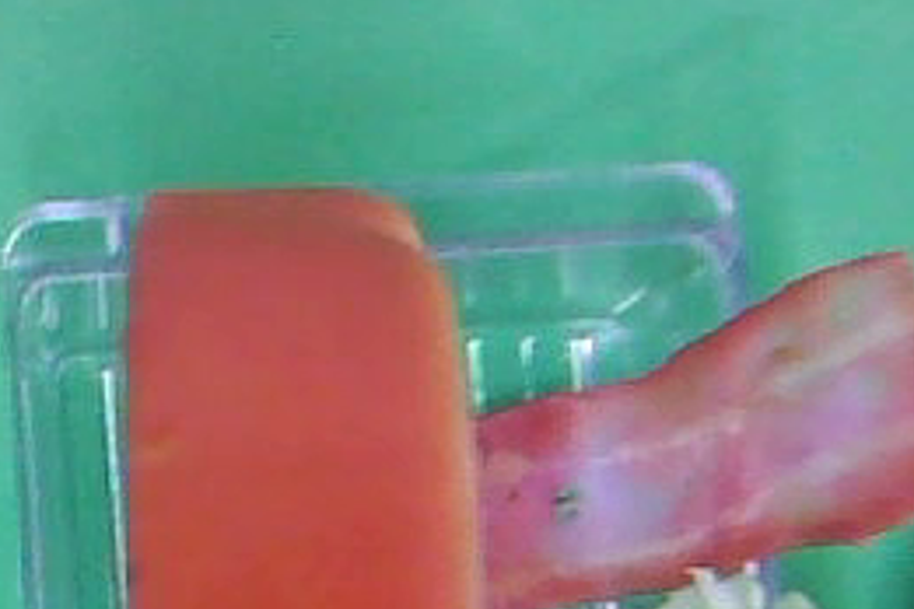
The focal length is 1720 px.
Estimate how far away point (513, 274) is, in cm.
35.0
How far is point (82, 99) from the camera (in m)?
0.349
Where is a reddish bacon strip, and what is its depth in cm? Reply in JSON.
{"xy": [807, 425], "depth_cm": 28.9}
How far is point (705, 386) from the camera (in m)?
0.316
